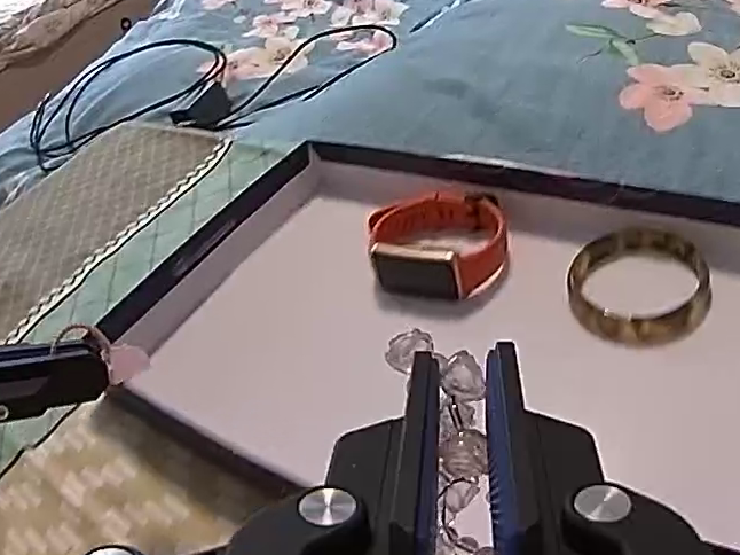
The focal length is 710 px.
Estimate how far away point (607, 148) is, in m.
0.523
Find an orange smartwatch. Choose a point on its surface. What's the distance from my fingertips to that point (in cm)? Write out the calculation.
Where the fingertips would meet: at (461, 393), depth ≈ 12.9 cm
Orange smartwatch: at (424, 272), depth ≈ 31.1 cm
Ahead = object depth − fingertip depth = 31.1 − 12.9 = 18.2 cm
Right of the fingertips ≈ -1.5 cm
Down from the fingertips ≈ -0.4 cm
Total distance = √(ahead² + right² + down²) = √(18.2² + (-1.5)² + (-0.4)²) = 18.3 cm
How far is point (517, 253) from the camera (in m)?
0.333
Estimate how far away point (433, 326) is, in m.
0.305
